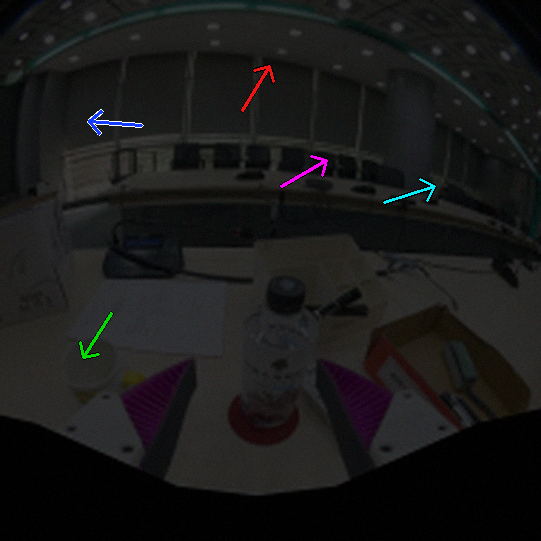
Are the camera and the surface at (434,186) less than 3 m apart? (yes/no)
No
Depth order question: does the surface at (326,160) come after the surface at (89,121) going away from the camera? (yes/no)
Yes
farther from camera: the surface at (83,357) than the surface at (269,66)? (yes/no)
No
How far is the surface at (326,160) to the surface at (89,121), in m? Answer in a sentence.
It comes to 5.1 m.
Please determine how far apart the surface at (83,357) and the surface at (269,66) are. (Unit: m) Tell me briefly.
Just about 5.8 m.
